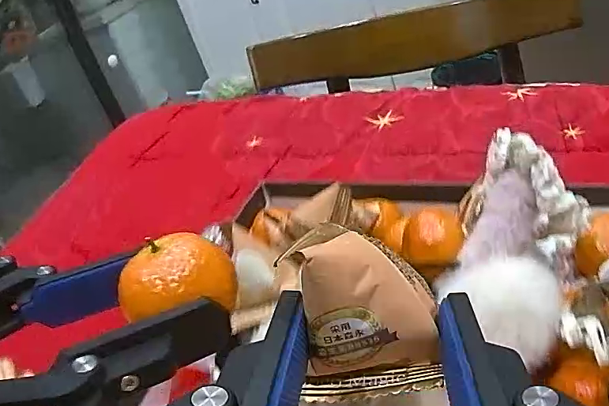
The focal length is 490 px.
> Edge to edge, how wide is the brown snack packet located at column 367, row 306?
31 millimeters
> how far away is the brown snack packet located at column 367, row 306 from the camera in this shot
117 millimeters
